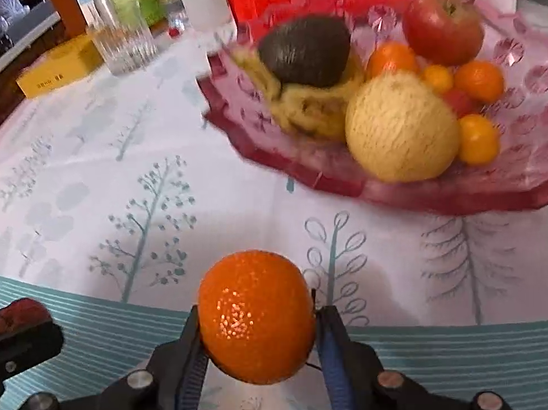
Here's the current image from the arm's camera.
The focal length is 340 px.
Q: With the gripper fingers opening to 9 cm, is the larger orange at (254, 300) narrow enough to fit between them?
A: yep
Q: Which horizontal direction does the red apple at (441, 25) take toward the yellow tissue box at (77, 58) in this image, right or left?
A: left
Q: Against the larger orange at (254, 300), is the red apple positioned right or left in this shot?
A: right
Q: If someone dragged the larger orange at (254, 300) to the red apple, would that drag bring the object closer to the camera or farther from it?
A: farther
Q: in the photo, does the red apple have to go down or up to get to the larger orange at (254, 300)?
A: down
